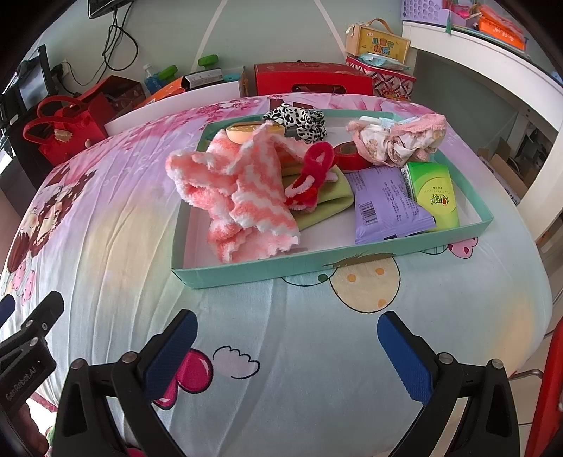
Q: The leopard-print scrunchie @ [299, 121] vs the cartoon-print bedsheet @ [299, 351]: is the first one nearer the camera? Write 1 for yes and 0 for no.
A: 0
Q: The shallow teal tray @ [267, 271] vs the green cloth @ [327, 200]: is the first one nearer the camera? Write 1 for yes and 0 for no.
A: 1
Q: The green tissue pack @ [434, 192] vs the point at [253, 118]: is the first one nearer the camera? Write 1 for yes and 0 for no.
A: 1
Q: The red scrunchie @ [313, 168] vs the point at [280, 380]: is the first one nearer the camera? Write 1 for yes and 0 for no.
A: 0
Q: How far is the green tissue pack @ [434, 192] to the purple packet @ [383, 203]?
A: 5.5 centimeters
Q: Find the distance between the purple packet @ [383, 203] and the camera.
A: 14.6 centimeters
